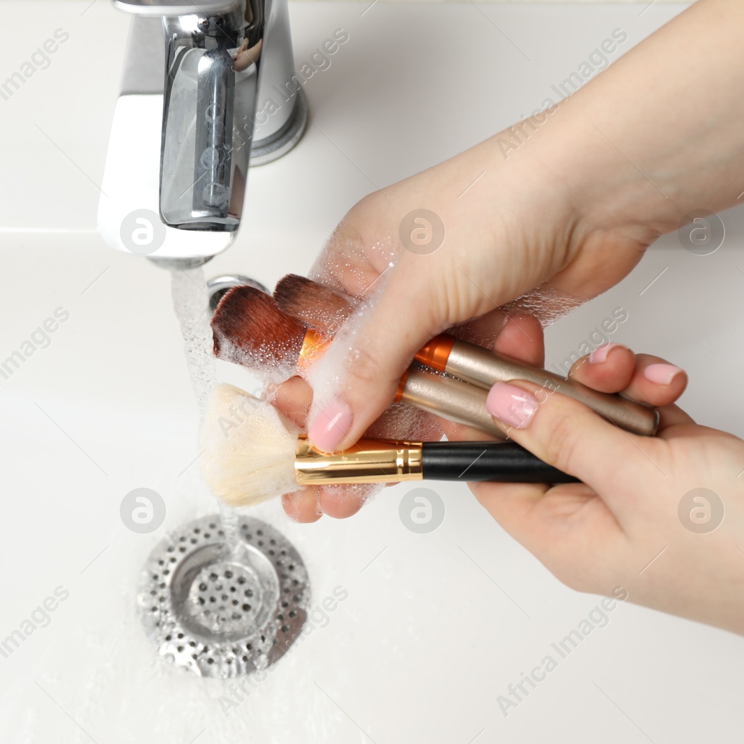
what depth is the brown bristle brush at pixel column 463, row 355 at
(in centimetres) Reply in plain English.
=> Along the camera's viewing axis, the brown bristle brush at pixel column 463, row 355 is 38.7 cm out.
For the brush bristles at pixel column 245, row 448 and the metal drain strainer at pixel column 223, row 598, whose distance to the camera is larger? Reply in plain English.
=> Out of the brush bristles at pixel column 245, row 448 and the metal drain strainer at pixel column 223, row 598, the one further from the camera is the metal drain strainer.
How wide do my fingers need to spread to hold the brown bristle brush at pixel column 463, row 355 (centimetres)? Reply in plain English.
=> A grasp on the brown bristle brush at pixel column 463, row 355 requires a jaw opening of about 2.8 cm.
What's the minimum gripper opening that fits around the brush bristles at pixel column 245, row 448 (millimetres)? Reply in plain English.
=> From the image, the width of the brush bristles at pixel column 245, row 448 is estimated at 37 mm.
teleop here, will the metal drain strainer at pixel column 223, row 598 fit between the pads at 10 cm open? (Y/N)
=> Y
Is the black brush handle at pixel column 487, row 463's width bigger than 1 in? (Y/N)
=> N
